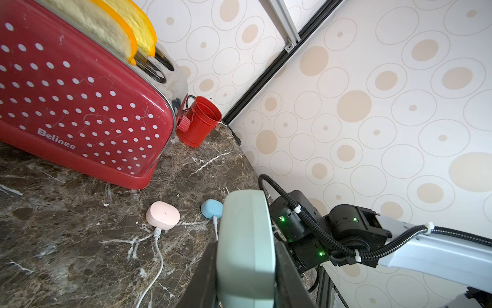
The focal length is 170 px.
(1) Measure longest side of the pink case located at (163, 215). No need to be exact. Write numbers in words.
Solution: six centimetres
(2) Which is nearer in depth, the blue case located at (212, 208) or the mint headset case located at (245, 240)?
Solution: the mint headset case
(3) Measure how far the pink case located at (163, 215) and the mint headset case located at (245, 240) are from each other. No need to be exact. Write numbers in words.
Solution: twenty-nine centimetres
